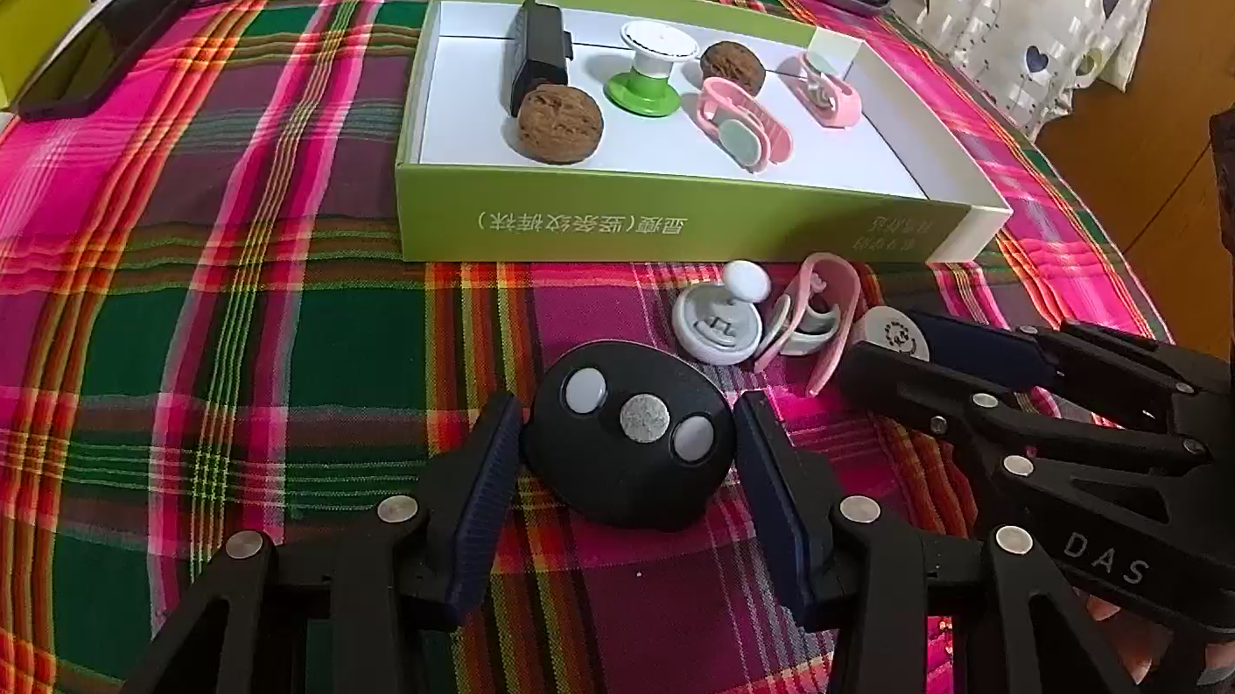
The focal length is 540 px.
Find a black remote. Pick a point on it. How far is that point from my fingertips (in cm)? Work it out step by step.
Where the fingertips would meet: at (625, 408), depth ≈ 13.1 cm
Black remote: at (632, 444), depth ≈ 10.7 cm
Ahead = object depth - fingertip depth = 10.7 - 13.1 = -2.4 cm
Right of the fingertips ≈ 0.1 cm
Down from the fingertips ≈ 0.1 cm
Straight-line distance = √(ahead² + right² + down²) = √((-2.4)² + 0.1² + 0.1²) = 2.4 cm
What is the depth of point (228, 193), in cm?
14.5
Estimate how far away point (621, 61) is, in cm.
25.0
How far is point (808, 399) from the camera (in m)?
0.15
